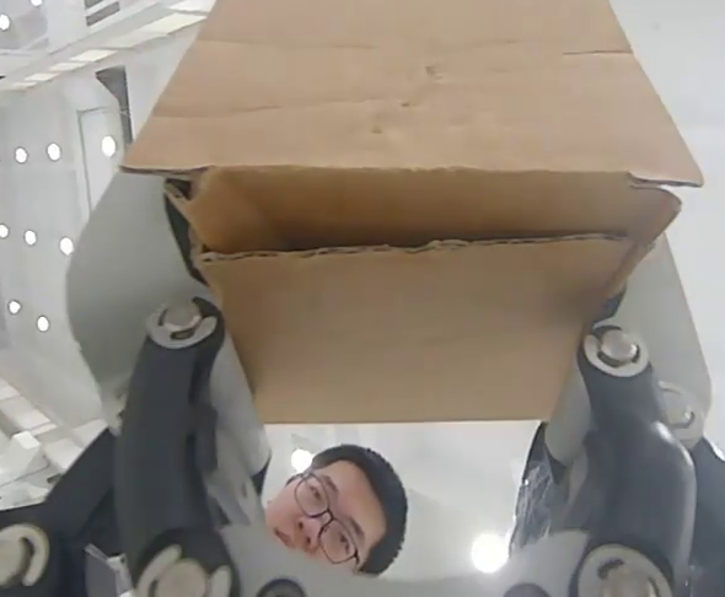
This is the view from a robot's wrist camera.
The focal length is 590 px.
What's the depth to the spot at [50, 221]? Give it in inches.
325.3 in
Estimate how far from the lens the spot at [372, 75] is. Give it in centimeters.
9.4 cm
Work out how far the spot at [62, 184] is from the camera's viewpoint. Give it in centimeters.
811.4 cm
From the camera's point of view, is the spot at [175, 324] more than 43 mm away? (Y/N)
Y
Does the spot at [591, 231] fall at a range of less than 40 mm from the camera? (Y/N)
N
